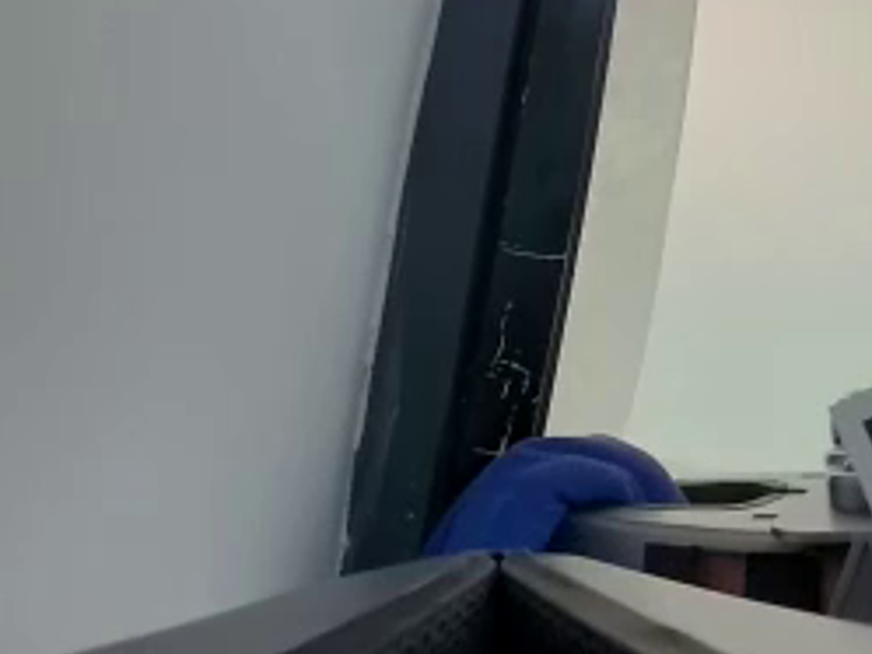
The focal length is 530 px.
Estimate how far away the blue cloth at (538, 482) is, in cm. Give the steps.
Physical span ~ 3.3 cm
Edges: (524, 441), (556, 534)
Apparent span = sqrt((556 - 524)**2 + (534 - 441)**2) = 98 px
Depth = focal length * physical span / apparent span = 530 * 3.3 / 98 = 17.8 cm
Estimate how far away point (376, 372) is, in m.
0.21
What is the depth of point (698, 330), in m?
0.32
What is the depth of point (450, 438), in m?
0.23
